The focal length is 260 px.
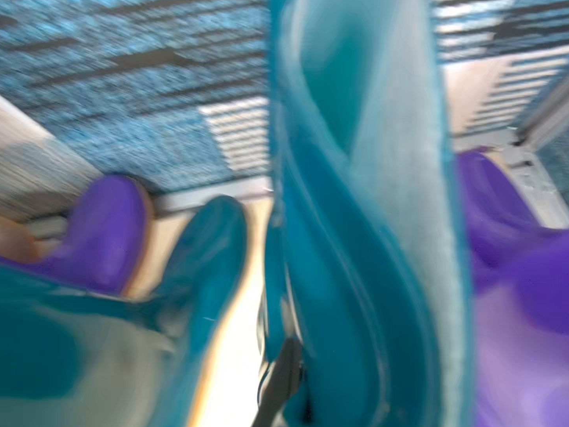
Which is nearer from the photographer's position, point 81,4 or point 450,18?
point 81,4

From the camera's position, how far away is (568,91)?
0.28 metres

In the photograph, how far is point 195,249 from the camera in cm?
27.4

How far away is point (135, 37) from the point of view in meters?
0.20

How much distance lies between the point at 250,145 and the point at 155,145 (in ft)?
0.34

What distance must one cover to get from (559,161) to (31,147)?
63.2 centimetres

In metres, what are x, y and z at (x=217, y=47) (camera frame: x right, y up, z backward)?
(-0.053, 0.125, -0.216)

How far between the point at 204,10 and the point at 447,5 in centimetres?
19.4

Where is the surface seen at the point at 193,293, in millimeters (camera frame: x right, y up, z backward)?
(-79, -65, -243)

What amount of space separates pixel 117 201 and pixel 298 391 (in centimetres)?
30.0

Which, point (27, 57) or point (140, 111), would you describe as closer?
point (27, 57)

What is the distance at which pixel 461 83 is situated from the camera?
274 millimetres

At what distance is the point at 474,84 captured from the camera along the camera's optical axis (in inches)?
10.99

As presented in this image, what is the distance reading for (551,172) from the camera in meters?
0.34

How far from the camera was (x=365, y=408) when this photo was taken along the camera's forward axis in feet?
0.27

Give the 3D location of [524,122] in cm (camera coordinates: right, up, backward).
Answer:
(33.5, 11.8, -33.7)

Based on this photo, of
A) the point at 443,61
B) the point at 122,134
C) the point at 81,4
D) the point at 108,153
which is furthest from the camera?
the point at 108,153

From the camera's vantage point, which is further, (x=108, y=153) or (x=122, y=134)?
(x=108, y=153)

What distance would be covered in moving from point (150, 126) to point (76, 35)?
8.9 centimetres

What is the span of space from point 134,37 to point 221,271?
0.19 m

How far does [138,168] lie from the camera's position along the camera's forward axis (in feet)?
1.09

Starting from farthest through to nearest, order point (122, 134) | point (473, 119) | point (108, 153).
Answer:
1. point (473, 119)
2. point (108, 153)
3. point (122, 134)

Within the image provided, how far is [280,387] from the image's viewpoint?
0.07m
